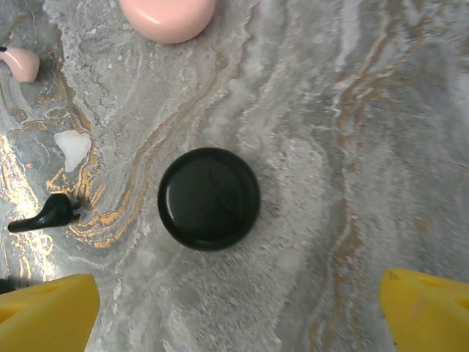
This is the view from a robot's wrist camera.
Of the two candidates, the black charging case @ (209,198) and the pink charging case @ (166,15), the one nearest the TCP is the black charging case.
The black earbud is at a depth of 5.2 inches.
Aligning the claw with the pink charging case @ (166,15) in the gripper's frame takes 1.3 inches to the left and 3.3 inches up.
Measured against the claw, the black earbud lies left.
